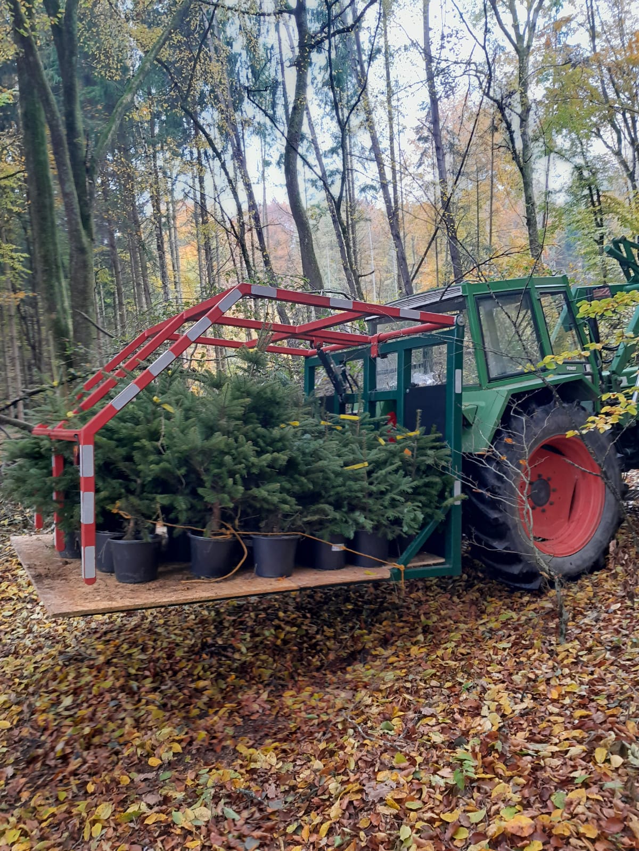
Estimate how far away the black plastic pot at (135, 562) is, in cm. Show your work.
Edges: (110, 548), (161, 548)
Real size ≈ 27.2 cm
Size in the image = 161 - 110 = 51 px
Focal length ≈ 570 px
Depth = focal length · real size / size in the image = 570 · 27.2 / 51 = 304.0 cm
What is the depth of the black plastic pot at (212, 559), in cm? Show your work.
Edges: (190, 556), (236, 556)
Real size ≈ 25.2 cm
Size in the image = 236 - 190 = 46 px
Depth = focal length · real size / size in the image = 570 · 25.2 / 46 = 312.3 cm
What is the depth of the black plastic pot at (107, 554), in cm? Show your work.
Edges: (109, 531), (109, 573)
Real size ≈ 23.8 cm
Size in the image = 573 - 531 = 42 px
Depth = focal length · real size / size in the image = 570 · 23.8 / 42 = 323.0 cm
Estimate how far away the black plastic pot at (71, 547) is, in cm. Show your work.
Edges: (70, 531), (70, 559)
Real size ≈ 17.2 cm
Size in the image = 559 - 531 = 28 px
Depth = focal length · real size / size in the image = 570 · 17.2 / 28 = 350.1 cm
